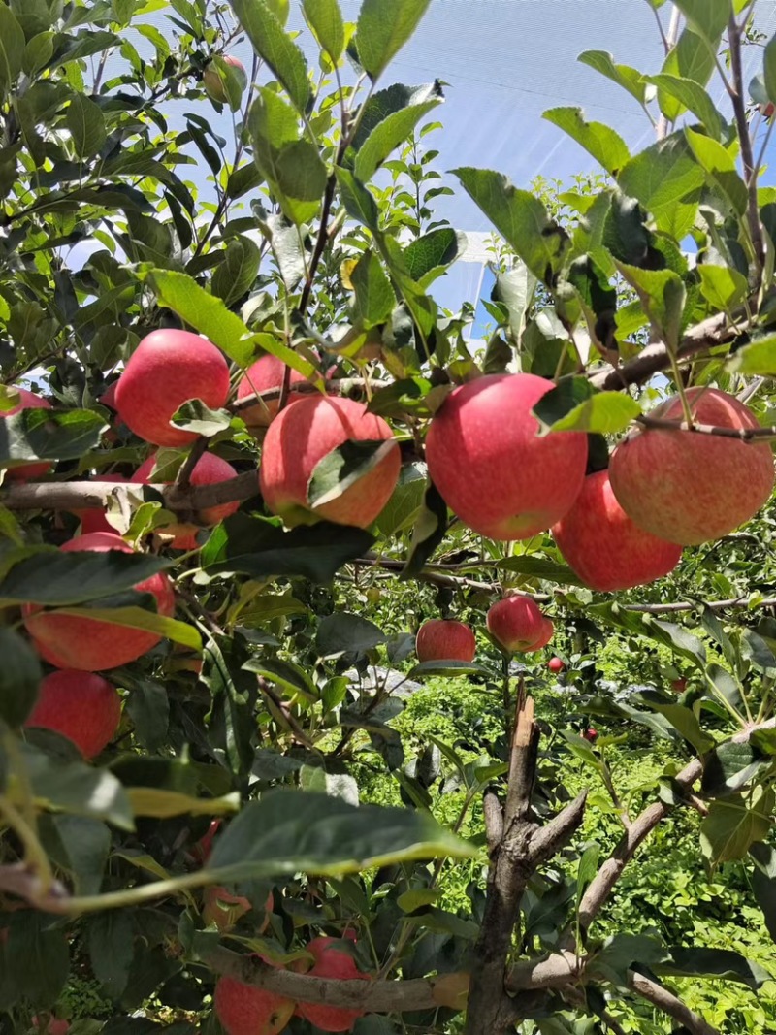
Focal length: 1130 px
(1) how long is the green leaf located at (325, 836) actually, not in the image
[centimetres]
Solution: 8.5 centimetres
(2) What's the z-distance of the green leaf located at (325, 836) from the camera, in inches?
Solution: 15.1 inches
